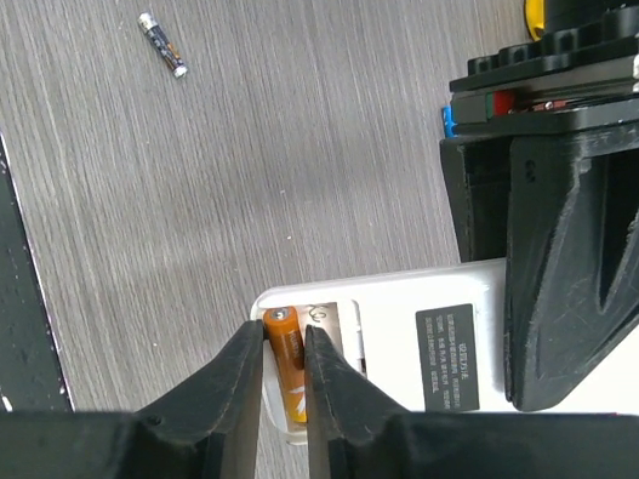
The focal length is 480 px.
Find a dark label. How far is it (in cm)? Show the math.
Pixel: (446, 329)
Opposite edges: (421, 362), (475, 357)
Size in the image = √((475 − 421)² + (362 − 357)²) = 54 px
Real size ≈ 1.6 cm
Distance from the camera = focal length × real size / size in the image = 480 × 1.6 / 54 = 14.2 cm
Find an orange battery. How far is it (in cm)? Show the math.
Pixel: (281, 320)
Opposite edges: (278, 308), (301, 422)
Size in the image = √((301 − 278)² + (422 − 308)²) = 116 px
Real size ≈ 3.5 cm
Distance from the camera = focal length × real size / size in the image = 480 × 3.5 / 116 = 14.5 cm
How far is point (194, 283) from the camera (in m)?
0.326
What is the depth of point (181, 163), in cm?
32.0
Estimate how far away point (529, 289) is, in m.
0.126
